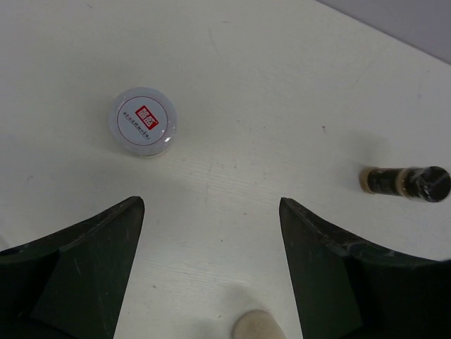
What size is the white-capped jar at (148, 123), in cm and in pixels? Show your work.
Physical size ~ 5.9 cm
Opposite edges: (113, 105), (173, 136)
Size in pixels = sqrt((173 - 113)**2 + (136 - 105)**2) = 68 px
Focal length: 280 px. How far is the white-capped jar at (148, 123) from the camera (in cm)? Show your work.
Distance from the camera = focal length * physical size / size in pixels = 280 * 5.9 / 68 = 24.3 cm
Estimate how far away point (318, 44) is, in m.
0.386
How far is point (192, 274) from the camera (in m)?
0.353
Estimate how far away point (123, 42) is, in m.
0.334
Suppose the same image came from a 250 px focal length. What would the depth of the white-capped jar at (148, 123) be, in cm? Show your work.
Distance from the camera = focal length * physical size / size in pixels = 250 * 5.9 / 68 = 21.7 cm
